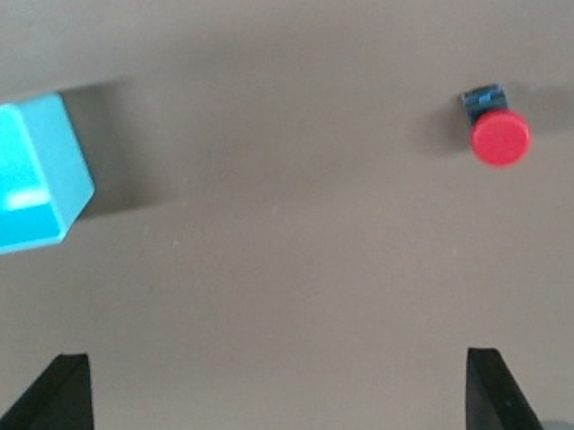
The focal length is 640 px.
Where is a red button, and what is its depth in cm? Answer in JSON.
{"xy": [501, 136], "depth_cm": 41.1}
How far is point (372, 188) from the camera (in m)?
0.511
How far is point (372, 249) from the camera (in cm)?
52.8
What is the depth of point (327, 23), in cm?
47.4
